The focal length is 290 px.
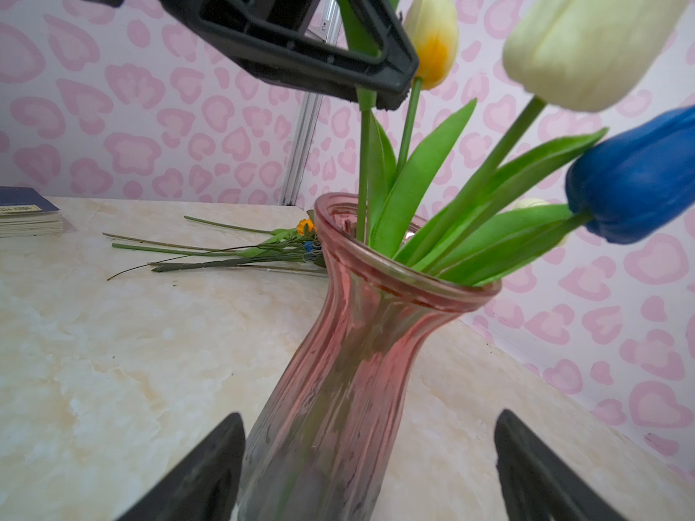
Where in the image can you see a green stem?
(365, 135)

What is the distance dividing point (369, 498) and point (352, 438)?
5.6 centimetres

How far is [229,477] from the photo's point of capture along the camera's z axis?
0.281ft

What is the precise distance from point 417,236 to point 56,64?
66.0cm

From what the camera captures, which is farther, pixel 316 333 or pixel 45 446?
pixel 45 446

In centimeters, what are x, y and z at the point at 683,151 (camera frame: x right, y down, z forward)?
(9.7, -3.0, 7.7)

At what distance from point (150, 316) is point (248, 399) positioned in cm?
15.0

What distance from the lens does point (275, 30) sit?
107 mm

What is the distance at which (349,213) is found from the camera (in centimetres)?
17.2

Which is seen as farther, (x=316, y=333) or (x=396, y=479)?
(x=396, y=479)

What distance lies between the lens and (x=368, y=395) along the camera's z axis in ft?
0.49

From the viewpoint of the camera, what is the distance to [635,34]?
5.8 cm

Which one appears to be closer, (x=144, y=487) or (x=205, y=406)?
(x=144, y=487)

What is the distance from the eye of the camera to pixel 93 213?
0.48 metres

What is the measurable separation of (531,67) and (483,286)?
0.247 ft

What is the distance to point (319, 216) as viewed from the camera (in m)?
0.13

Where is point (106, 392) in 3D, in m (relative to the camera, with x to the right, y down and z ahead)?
(-0.199, 0.103, 0.257)

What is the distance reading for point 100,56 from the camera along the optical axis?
51.5cm
